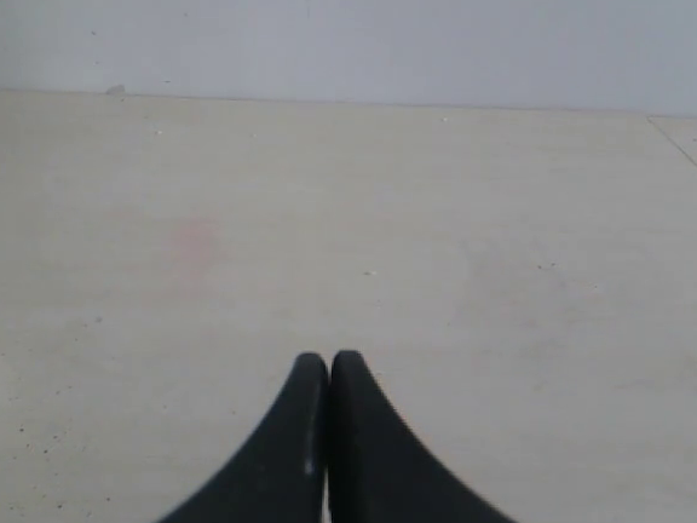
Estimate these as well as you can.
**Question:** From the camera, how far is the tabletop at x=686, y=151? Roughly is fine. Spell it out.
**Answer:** sixty-two centimetres

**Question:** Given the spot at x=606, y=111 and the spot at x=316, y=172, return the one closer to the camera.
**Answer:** the spot at x=316, y=172

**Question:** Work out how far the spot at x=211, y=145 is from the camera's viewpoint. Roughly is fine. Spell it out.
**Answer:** fifty-eight centimetres

